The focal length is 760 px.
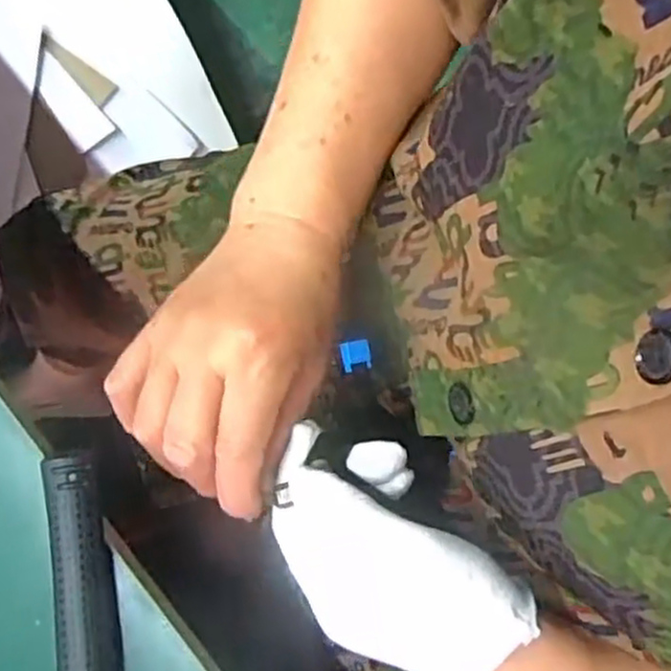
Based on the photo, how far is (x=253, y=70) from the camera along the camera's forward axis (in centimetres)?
122.6

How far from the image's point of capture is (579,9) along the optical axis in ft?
0.76

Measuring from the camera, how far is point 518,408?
0.918 ft

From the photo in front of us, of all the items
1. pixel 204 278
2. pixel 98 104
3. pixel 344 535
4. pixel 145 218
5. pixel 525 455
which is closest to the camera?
pixel 525 455

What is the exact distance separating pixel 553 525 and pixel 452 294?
0.10 meters

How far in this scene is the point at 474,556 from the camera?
0.31m

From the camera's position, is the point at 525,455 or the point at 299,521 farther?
the point at 299,521

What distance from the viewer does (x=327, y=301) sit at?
1.186 feet

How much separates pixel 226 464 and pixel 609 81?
0.21m

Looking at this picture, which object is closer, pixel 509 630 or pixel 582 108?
pixel 582 108

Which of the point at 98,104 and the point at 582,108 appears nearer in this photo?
the point at 582,108

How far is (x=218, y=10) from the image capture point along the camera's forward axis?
1.24m

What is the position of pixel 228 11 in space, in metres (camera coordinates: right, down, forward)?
(-0.170, -0.515, 1.245)

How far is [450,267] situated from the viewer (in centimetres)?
33.6

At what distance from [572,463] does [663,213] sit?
0.10 meters

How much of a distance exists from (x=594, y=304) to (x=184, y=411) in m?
0.17

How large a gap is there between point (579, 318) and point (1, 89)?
0.79 metres

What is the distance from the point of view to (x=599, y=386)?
9.94 inches

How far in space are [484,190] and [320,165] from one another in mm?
121

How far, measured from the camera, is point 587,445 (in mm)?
266

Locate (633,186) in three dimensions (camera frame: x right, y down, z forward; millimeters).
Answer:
(82, -41, 210)

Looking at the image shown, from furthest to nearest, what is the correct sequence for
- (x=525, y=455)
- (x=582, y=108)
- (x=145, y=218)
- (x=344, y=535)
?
(x=145, y=218), (x=344, y=535), (x=525, y=455), (x=582, y=108)

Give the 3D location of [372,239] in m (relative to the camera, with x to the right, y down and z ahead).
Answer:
(0.021, -0.053, 0.427)
